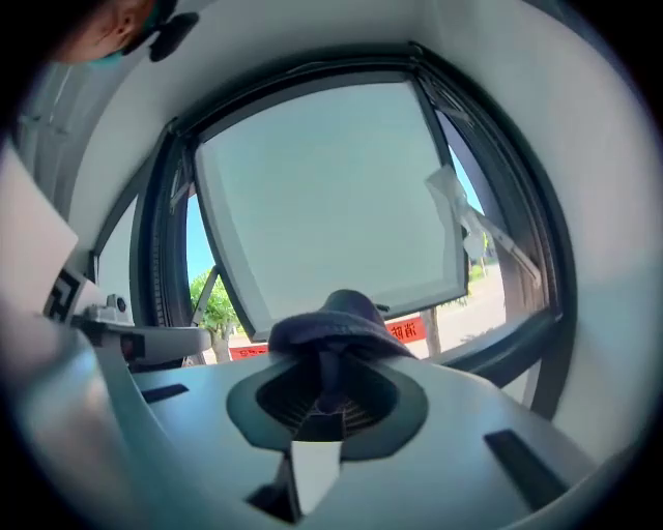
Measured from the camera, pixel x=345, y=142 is 38.7 centimeters away.
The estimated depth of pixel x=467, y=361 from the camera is 19.1 centimeters.
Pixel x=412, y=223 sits 43.1 centimeters from the camera.
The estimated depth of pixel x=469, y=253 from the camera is 36.3 centimeters.
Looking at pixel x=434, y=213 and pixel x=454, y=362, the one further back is pixel x=434, y=213.
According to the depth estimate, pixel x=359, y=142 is 38.6 centimeters from the camera.
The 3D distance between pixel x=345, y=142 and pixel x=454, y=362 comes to 57.8 centimeters.
